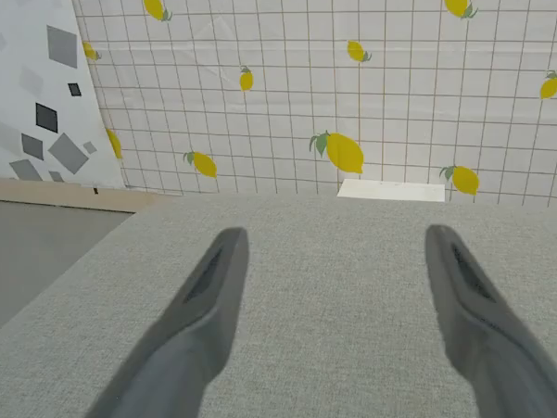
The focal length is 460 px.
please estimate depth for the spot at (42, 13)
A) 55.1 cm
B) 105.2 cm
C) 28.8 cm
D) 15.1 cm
B
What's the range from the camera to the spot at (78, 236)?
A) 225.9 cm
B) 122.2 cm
B
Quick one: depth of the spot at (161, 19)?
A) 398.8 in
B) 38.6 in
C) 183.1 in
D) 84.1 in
B
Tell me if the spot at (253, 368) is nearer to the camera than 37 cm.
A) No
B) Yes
B
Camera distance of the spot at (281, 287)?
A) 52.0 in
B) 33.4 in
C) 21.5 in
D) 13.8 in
D
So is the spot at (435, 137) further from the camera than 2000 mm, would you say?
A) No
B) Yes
A
